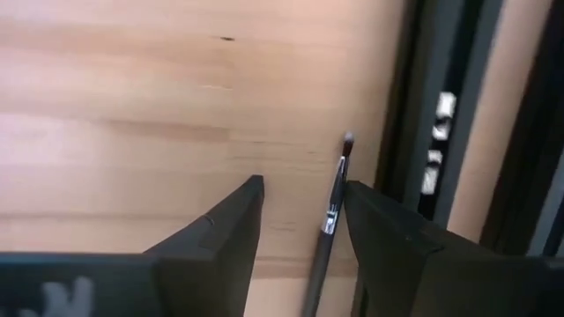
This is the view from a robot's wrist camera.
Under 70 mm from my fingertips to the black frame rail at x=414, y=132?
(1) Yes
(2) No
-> 1
